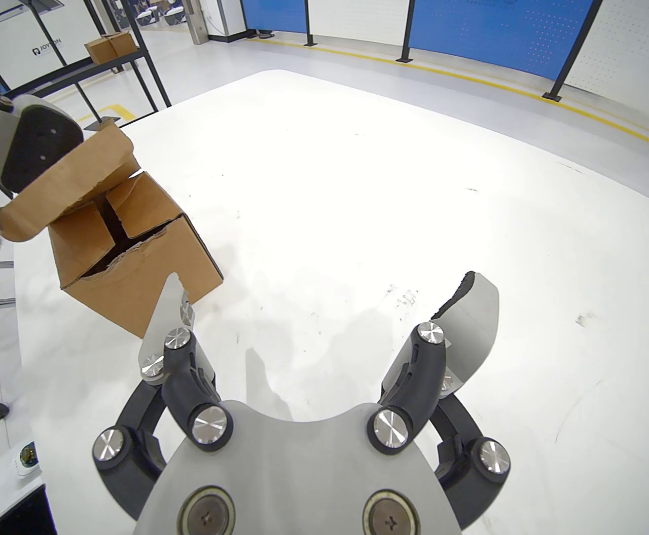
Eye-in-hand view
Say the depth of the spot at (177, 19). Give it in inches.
149.9 in
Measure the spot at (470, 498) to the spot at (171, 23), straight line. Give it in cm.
615.8 cm
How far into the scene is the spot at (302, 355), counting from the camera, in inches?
7.1 in
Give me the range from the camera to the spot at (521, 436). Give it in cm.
13.5 cm
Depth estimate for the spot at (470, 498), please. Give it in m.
0.056 m
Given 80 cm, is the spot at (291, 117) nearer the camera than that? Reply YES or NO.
YES
